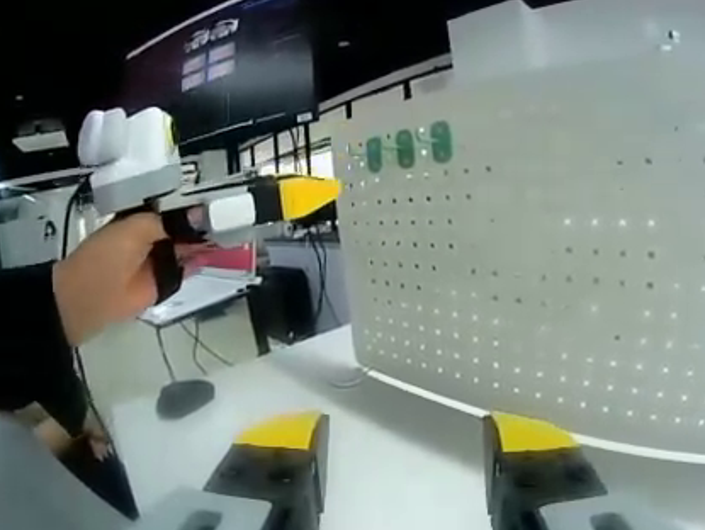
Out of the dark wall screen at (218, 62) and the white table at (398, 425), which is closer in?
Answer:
Comparing the dark wall screen at (218, 62) with the white table at (398, 425), the nearer to the camera is the white table.
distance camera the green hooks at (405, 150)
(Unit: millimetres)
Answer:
From the viewpoint of this photo, the green hooks at (405, 150) is 390 mm away.
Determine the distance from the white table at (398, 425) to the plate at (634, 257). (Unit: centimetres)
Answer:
The white table at (398, 425) and the plate at (634, 257) sit about 31.5 cm from each other.
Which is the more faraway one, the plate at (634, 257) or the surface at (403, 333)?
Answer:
Of the plate at (634, 257) and the surface at (403, 333), the more distant from the viewpoint is the surface at (403, 333).
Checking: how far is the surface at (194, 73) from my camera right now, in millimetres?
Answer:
The surface at (194, 73) lies at roughly 684 mm from the camera.
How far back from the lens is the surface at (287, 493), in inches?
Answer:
The range from the camera to the surface at (287, 493) is 2.7 in.
